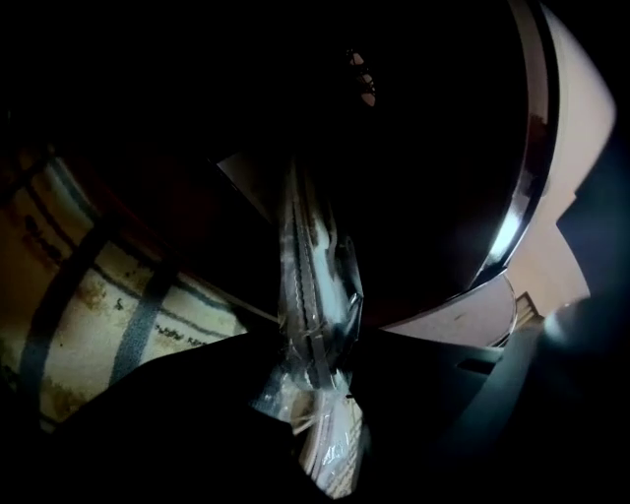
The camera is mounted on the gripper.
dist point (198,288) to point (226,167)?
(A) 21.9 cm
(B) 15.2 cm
(B)
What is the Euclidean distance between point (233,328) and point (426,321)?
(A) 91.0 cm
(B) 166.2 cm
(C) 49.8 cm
(C)
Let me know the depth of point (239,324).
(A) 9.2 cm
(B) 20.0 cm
(B)
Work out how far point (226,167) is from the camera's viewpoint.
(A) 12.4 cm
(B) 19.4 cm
(A)
